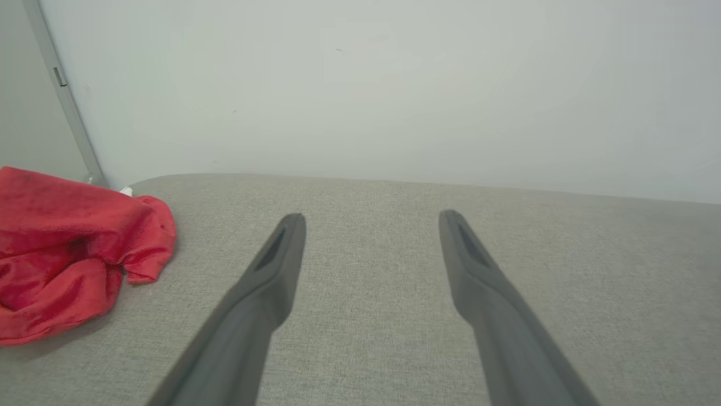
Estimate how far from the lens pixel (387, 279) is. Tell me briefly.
Pixel (387, 279) appears at a camera distance of 29.3 cm.
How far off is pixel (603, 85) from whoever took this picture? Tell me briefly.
The picture puts pixel (603, 85) at a depth of 54.4 cm.
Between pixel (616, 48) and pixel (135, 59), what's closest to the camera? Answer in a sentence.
Comparing pixel (616, 48) with pixel (135, 59), the nearer to the camera is pixel (616, 48).
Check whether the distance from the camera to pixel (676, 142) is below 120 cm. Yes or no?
yes
